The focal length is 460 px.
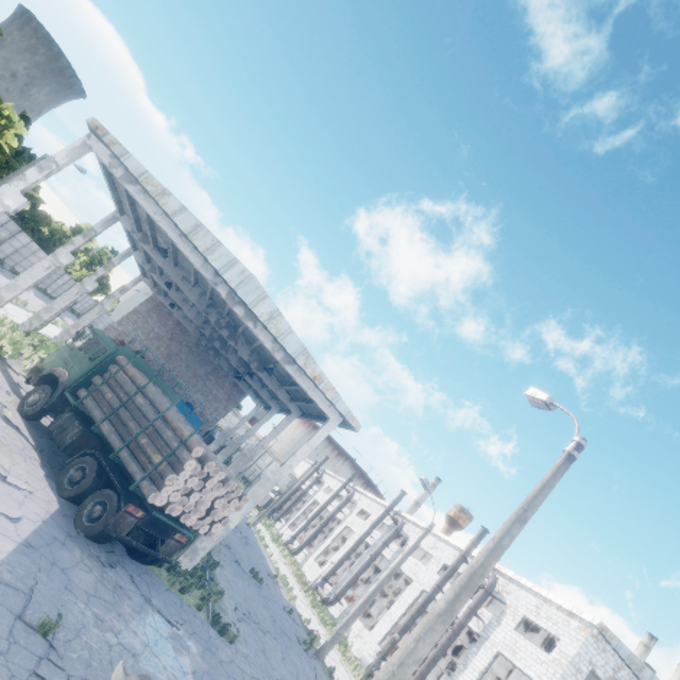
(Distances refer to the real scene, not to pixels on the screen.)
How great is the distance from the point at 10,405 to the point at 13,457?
12.5 ft

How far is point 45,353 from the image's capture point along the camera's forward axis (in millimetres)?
27184

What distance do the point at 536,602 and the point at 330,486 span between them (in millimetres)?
39519

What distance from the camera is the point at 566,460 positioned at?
8341 millimetres

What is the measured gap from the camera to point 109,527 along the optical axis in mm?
11437

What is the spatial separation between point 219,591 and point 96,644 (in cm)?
853

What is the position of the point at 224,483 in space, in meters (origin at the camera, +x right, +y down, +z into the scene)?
(-3.26, 4.12, 12.94)

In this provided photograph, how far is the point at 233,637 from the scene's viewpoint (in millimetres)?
13865

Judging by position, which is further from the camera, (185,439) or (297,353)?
(297,353)

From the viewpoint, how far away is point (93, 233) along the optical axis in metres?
22.9

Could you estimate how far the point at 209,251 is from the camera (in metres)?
17.2

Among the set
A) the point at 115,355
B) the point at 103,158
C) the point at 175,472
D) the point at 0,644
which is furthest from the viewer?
the point at 103,158

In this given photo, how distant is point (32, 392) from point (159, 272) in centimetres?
1368

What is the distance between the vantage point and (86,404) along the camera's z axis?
14.4 m

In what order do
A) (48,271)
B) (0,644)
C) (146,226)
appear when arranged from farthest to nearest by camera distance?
(48,271)
(146,226)
(0,644)

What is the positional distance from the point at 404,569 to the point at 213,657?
28.6 metres

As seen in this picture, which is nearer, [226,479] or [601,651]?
[226,479]

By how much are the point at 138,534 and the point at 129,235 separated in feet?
60.6

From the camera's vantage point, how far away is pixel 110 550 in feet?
40.1

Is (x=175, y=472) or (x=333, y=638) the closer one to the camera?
(x=175, y=472)

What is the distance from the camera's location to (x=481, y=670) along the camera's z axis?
24746 millimetres

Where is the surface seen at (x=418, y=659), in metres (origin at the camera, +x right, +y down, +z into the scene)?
(1.26, 5.10, 6.92)

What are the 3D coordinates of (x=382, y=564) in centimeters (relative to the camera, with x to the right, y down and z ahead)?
(675, 3571, 7010)
